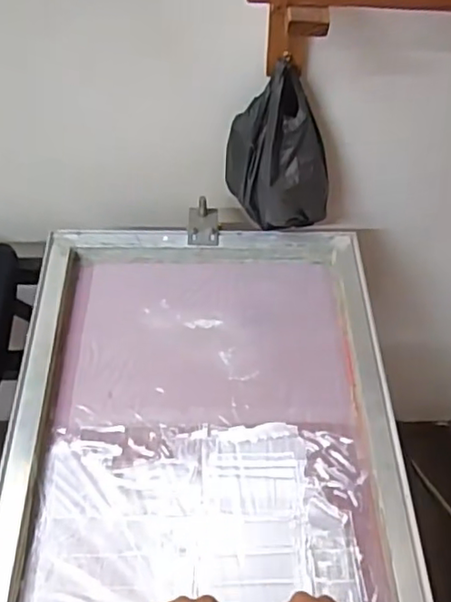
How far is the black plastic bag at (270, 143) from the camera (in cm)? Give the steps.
Edge pixels: (284, 57), (305, 227)
Physical size ≈ 24.3 cm
Size in pixels = sqrt((305 - 284)^2 + (227 - 57)^2) = 171 px
Focal length ≈ 600 px
Distance from the camera = focal length * physical size / size in pixels = 600 * 24.3 / 171 = 85.3 cm
